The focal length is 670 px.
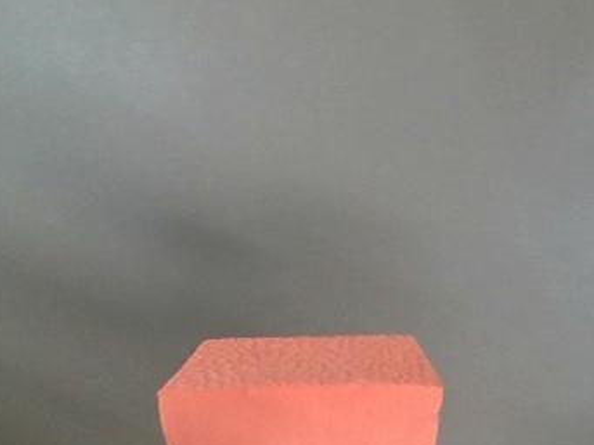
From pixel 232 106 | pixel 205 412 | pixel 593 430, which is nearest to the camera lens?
pixel 205 412

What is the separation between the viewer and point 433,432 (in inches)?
5.02

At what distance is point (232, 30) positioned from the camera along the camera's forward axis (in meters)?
0.412

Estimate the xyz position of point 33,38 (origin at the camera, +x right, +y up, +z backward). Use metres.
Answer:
(-0.163, 0.113, -0.443)

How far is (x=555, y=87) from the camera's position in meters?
0.370

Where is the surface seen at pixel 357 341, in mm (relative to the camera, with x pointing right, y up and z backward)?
(15, -29, -158)

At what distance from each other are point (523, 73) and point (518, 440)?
208 millimetres

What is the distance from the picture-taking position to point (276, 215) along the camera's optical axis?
405mm

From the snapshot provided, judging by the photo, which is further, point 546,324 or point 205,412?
point 546,324

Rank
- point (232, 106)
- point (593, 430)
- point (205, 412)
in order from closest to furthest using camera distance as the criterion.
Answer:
1. point (205, 412)
2. point (593, 430)
3. point (232, 106)

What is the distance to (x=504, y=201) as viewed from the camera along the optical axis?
0.374 meters

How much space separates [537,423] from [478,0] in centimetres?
24.1

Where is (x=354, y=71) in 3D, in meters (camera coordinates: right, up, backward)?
(0.034, 0.086, -0.396)

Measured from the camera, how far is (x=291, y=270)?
1.317ft

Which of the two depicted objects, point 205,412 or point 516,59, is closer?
point 205,412

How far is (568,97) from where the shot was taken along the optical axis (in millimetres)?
368

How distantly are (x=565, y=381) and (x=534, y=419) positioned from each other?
0.028 meters

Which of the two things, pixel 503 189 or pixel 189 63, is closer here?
pixel 503 189

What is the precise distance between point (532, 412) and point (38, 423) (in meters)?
0.306

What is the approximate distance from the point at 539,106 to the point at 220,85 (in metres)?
0.185

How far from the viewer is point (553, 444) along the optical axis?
361mm

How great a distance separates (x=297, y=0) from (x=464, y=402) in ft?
0.828

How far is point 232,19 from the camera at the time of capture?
1.353 feet
